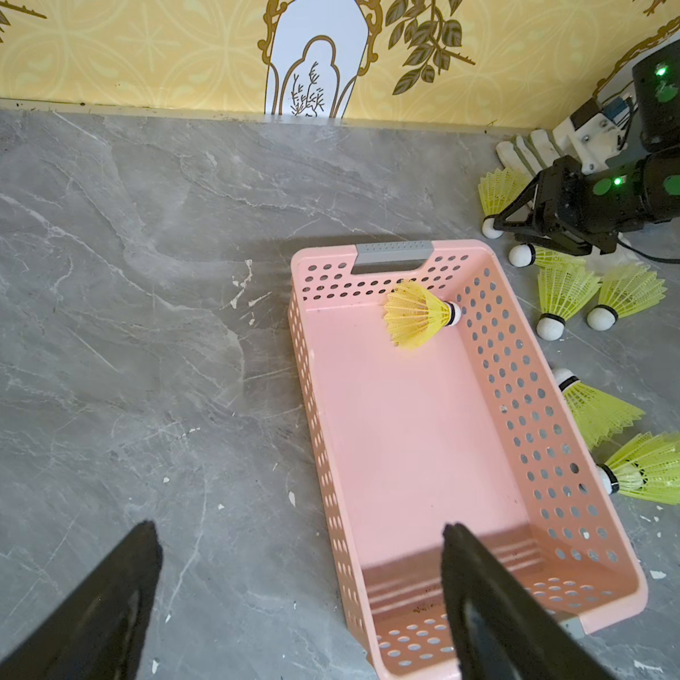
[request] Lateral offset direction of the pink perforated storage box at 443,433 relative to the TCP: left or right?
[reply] right
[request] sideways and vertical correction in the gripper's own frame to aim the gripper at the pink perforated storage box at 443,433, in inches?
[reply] The alignment correction needed for the pink perforated storage box at 443,433 in the tool frame is 5.9 inches right and 6.6 inches down.
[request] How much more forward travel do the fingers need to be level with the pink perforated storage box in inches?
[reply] About 9.0 inches.
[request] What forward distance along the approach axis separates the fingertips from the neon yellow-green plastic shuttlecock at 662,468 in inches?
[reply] 7.7 inches in the pointing direction.
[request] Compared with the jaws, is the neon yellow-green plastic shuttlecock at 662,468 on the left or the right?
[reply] Looks like right.
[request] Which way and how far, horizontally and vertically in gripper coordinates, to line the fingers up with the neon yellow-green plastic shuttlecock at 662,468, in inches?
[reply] It's 13.4 inches right and 7.0 inches down in the gripper's frame.
